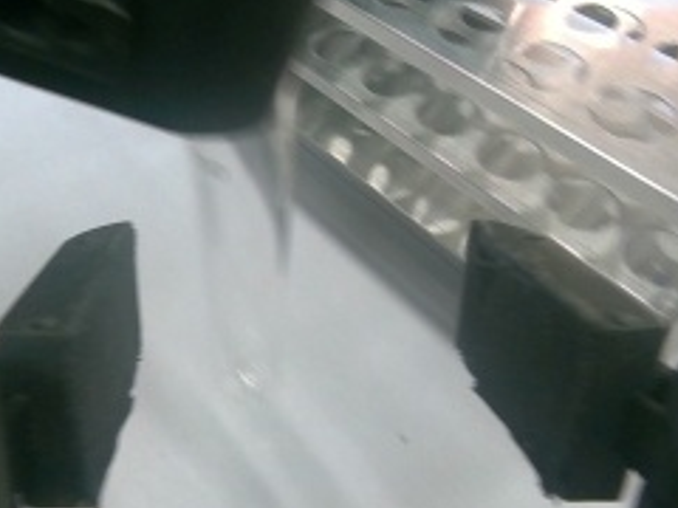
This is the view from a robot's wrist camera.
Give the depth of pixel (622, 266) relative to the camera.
Roughly 15.9 centimeters from the viewpoint.
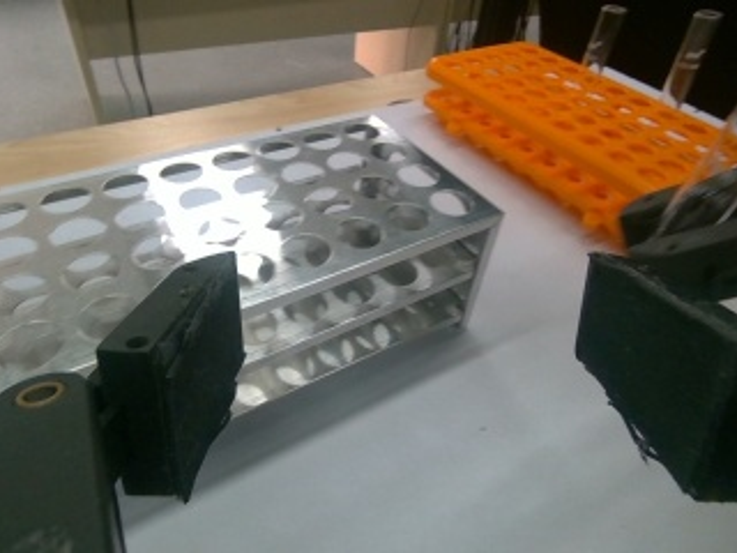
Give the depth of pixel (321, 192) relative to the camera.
Roughly 21.5 centimeters from the viewpoint.
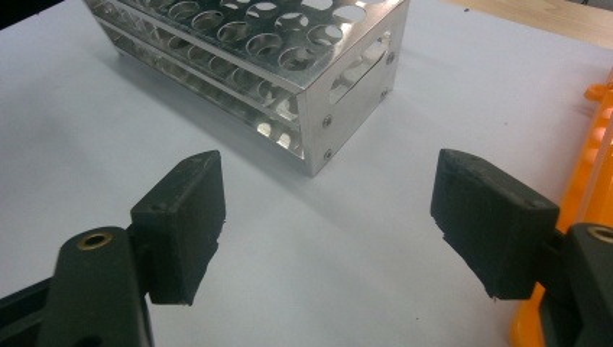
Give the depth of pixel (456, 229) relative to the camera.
Roughly 9.0 centimeters from the viewpoint.
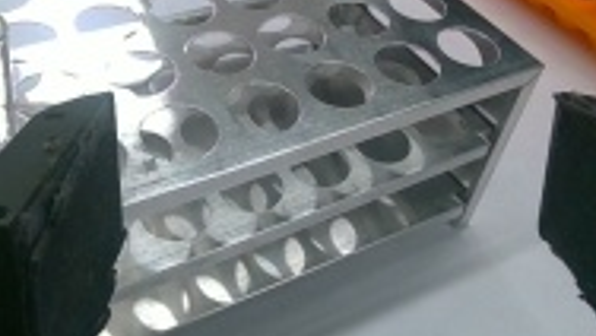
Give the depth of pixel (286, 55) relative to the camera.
Roughly 19.0 centimeters from the viewpoint.
